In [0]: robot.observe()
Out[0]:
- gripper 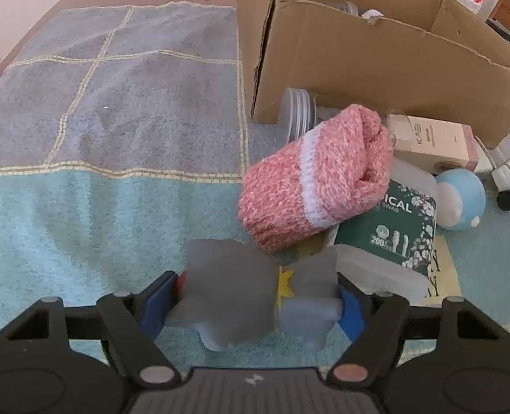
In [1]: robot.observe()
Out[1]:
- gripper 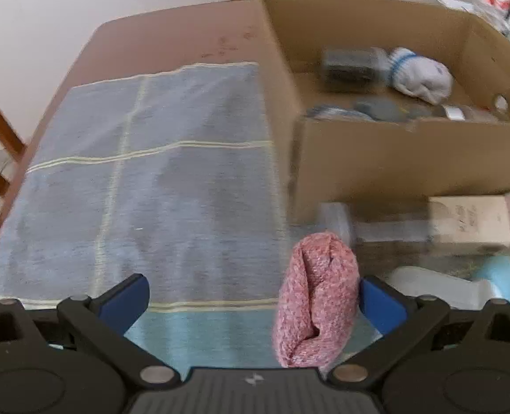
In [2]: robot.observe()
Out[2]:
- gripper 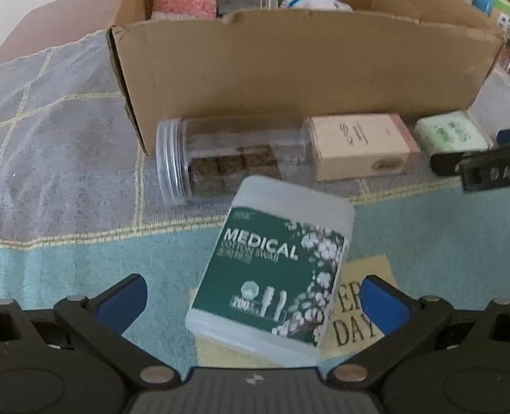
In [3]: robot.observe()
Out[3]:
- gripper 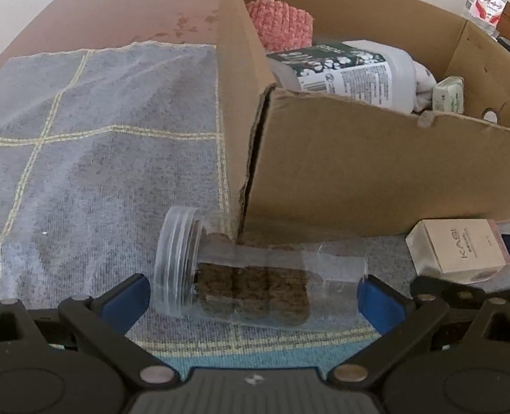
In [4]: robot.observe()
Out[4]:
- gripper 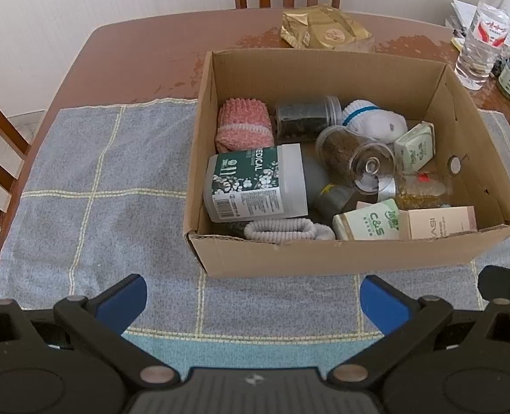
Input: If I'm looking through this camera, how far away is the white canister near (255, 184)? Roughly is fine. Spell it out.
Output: Two hundred fifty-six millimetres.
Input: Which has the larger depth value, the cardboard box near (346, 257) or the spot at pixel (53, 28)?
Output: The spot at pixel (53, 28).
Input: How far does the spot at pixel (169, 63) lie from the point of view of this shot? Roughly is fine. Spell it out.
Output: Four hundred eighty millimetres.
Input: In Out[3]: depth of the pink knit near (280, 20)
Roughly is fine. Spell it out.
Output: Two hundred twenty-five millimetres.
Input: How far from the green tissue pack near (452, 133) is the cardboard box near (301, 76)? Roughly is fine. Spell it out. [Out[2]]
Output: One hundred thirty-seven millimetres.
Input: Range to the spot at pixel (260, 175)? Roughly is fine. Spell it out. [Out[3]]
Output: One hundred forty millimetres.
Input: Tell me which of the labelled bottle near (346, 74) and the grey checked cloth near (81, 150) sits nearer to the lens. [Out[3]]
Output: The labelled bottle.
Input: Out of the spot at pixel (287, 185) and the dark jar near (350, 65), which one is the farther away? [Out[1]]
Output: The dark jar near (350, 65).
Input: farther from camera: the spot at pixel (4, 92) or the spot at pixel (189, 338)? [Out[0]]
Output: The spot at pixel (4, 92).
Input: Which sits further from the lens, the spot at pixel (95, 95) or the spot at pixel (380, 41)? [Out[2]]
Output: The spot at pixel (95, 95).
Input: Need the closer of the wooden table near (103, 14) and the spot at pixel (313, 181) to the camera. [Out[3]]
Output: The spot at pixel (313, 181).
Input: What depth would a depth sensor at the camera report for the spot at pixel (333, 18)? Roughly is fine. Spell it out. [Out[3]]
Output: Two hundred seventy-eight millimetres.
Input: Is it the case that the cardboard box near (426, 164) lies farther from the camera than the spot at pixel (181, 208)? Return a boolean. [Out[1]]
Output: False
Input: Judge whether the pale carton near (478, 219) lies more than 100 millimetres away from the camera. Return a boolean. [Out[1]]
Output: True
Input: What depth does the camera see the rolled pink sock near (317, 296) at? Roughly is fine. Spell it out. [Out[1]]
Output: One hundred twenty-five millimetres.
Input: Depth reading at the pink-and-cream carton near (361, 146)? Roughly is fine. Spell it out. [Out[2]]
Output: Two hundred six millimetres.
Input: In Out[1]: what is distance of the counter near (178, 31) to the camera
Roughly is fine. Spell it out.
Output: Four hundred seventy-one millimetres.
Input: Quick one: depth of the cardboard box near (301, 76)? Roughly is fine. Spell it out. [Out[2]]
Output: One hundred eighty-seven millimetres.
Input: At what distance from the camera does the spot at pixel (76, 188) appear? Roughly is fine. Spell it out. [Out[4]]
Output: Three hundred sixty-three millimetres.
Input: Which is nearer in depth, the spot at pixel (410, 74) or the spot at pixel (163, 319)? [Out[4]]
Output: The spot at pixel (163, 319).
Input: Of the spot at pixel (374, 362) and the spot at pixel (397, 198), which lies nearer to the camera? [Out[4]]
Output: The spot at pixel (374, 362).
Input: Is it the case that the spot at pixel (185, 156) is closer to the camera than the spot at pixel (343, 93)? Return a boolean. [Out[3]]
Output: False
